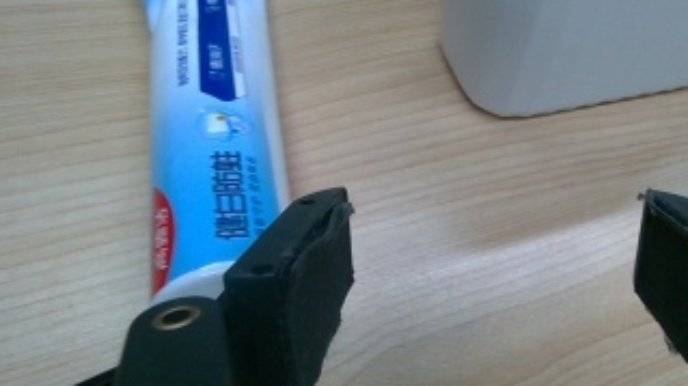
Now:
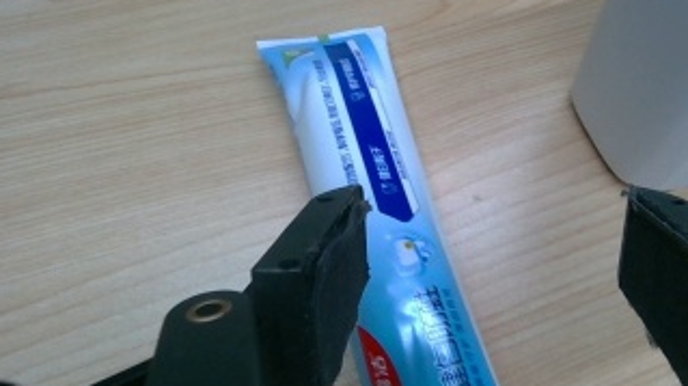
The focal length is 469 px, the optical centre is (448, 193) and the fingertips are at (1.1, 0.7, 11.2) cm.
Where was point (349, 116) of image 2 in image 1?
[198, 22]
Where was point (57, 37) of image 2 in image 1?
out of view
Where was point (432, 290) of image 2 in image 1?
[233, 154]
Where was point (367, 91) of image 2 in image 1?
[224, 6]
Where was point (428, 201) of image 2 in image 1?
[262, 94]
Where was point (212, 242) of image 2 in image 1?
[42, 137]
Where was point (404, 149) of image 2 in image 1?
[250, 55]
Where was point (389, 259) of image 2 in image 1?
[194, 126]
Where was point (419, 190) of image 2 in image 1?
[253, 84]
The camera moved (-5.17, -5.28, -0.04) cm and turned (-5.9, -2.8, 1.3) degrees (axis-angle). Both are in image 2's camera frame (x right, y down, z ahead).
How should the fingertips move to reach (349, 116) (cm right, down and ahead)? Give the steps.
Same point in image 1: (198, 22)
Lens distortion: small
Corrected for the turn = (198, 22) rotated by (5.9, 2.8, -1.3) degrees = (212, -24)
Parallax in y = -24 − 116 = -140 px
Pixels from centre = -24 − 193 = -217 px
Depth = (focal length × move down − pixels from centre × move ahead) / parallax = (469 × (-5.28) − (-217) × (-0.04)) / (-140) = (-2476.32 − 8.68) / (-140) = -2485 / (-140) = 17.8 cm
Right of the camera = (x − centre x) × depth / focal length = (349 − 448) × 17.8 / 469 = -3.8 cm
Down from the camera = (y − centre y) × depth / focal length = (116 − 193) × 17.8 / 469 = -2.9 cm
Offset = (right, down, depth) − fingertips = (-3.8, -2.9, 17.8) − (1.1, 0.7, 11.2) = (-4.9, -3.6, 6.6) cm
Is that point where the fingertips would close? no
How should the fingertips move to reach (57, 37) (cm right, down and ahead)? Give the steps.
Same point in image 1: out of view, so can't triangulate
Depth ≈ 21.5 cm
Right of the camera ≈ -18.2 cm
Down from the camera ≈ -7.2 cm
Offset = (right, down, depth) − fingertips = (-18.2, -7.2, 21.5) − (1.1, 0.7, 11.2) = (-19.3, -7.9, 10.3) cm
Is that point where the fingertips would close? no
